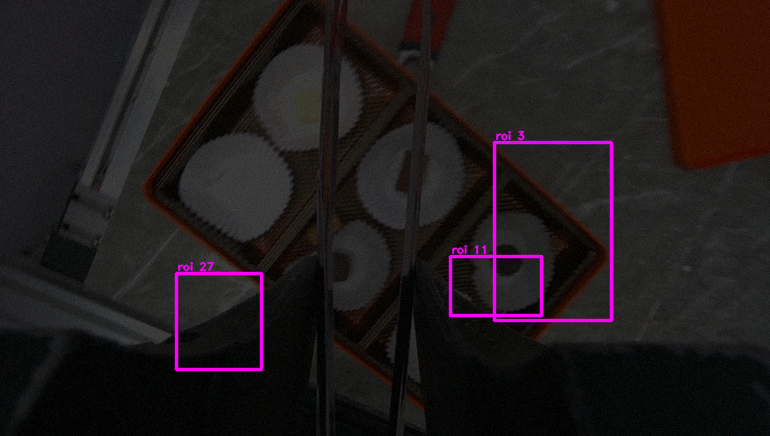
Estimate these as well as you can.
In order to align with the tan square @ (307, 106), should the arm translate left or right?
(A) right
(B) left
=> (B) left
